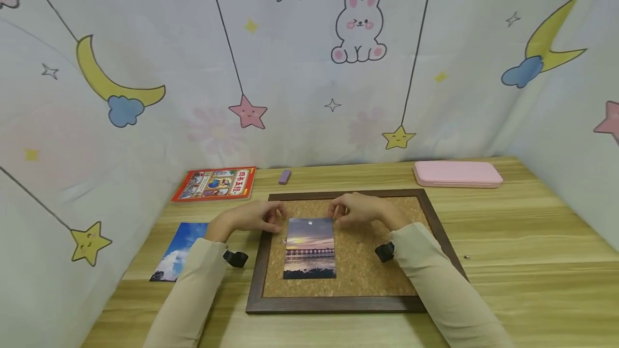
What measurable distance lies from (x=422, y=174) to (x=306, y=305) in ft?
1.478

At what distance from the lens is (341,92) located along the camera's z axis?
567 millimetres

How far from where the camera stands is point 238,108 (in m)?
0.597

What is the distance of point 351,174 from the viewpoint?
67.1cm

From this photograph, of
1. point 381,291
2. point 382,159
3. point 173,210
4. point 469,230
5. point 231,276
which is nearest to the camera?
point 381,291

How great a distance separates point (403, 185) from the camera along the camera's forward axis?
2.034 feet

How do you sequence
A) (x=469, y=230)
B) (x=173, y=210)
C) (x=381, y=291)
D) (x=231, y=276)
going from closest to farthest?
(x=381, y=291), (x=231, y=276), (x=469, y=230), (x=173, y=210)

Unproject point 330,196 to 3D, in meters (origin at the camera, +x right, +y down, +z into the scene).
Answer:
(0.043, 0.065, 0.608)

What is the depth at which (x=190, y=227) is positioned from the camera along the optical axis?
1.852 feet

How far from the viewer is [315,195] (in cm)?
60.9

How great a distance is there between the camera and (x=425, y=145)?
0.673 m

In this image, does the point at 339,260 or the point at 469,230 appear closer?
the point at 339,260

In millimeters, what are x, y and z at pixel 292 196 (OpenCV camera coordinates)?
(-56, 66, 611)

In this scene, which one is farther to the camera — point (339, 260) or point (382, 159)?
point (382, 159)

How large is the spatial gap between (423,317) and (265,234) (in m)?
0.342

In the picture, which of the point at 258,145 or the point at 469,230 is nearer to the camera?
the point at 469,230

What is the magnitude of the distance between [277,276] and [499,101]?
0.674 meters

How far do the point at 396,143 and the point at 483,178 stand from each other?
0.237 metres

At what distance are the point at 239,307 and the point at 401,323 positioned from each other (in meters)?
0.284

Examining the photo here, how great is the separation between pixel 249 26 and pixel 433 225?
596mm

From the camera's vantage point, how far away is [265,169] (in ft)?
2.371

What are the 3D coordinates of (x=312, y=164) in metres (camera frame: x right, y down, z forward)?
(-0.003, -0.032, 0.735)

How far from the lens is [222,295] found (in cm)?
44.4
